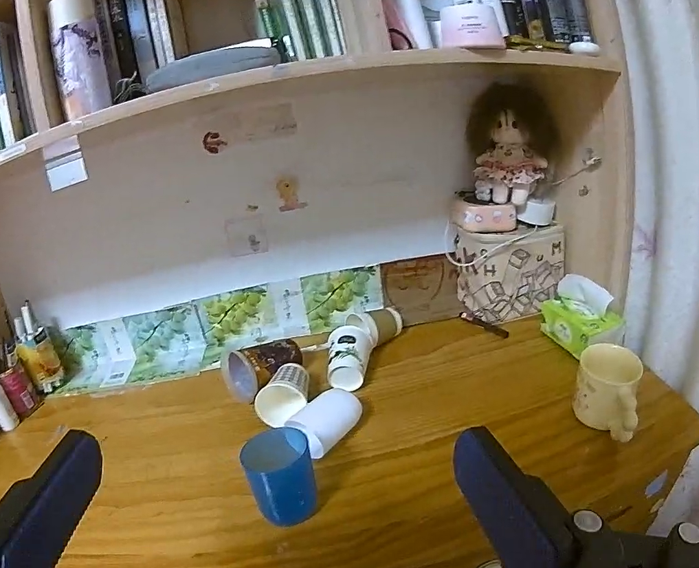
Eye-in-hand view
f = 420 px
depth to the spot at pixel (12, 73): 42.2 centimeters
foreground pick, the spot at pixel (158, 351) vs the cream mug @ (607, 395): The cream mug @ (607, 395)
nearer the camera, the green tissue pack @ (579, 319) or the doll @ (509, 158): The green tissue pack
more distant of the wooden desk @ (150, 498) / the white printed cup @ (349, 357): The white printed cup
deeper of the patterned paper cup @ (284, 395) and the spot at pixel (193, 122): The spot at pixel (193, 122)
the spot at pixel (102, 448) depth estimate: 52.1 centimeters
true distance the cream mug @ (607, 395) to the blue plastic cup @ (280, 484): 38.7 centimeters
